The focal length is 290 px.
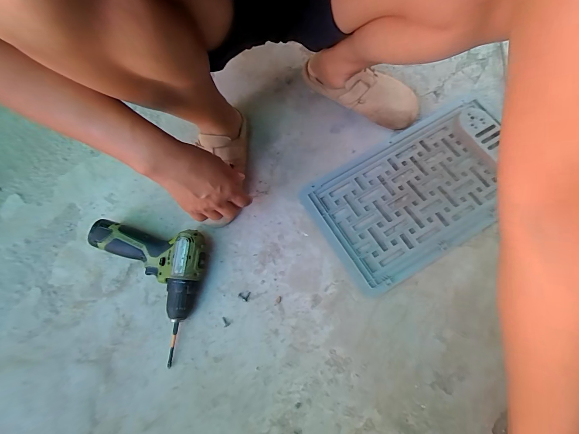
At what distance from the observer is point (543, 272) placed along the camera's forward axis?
6.91 inches

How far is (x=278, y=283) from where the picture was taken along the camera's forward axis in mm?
480

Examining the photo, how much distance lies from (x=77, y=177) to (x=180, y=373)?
431mm

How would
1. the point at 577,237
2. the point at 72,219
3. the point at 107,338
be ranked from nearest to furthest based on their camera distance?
the point at 577,237 < the point at 107,338 < the point at 72,219

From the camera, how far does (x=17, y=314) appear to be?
1.517 feet

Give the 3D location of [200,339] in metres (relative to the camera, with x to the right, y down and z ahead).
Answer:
(-0.141, 0.193, 0.452)

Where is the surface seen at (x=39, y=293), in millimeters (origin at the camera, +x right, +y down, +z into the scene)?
(-420, 128, 480)

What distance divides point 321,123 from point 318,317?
381mm

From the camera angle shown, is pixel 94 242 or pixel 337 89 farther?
pixel 337 89

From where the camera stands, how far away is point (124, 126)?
0.308m

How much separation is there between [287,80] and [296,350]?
0.545m

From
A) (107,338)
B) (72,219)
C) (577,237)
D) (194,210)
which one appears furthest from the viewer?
(72,219)

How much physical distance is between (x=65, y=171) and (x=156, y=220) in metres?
0.241

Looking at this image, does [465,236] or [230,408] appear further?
[465,236]

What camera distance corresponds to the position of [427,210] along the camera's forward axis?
0.500m

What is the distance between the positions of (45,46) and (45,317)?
460mm

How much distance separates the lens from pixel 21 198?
557 millimetres

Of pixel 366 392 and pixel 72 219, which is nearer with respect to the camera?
pixel 366 392

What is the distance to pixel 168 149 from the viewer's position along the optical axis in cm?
33.1

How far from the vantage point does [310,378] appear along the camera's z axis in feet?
1.387

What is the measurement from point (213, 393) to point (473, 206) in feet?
1.733

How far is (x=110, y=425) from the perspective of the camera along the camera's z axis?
409 millimetres

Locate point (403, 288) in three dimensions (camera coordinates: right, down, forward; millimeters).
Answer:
(185, 116, 465)
